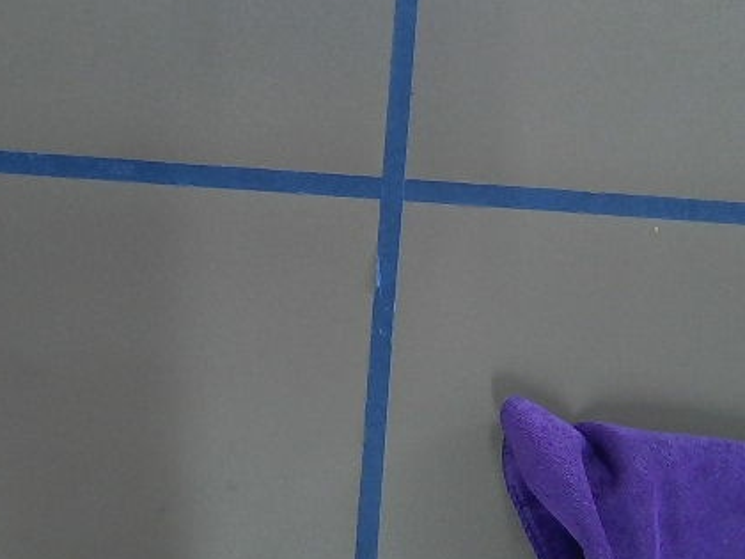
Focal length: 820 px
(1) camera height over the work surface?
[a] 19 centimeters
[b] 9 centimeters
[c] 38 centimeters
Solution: [c]
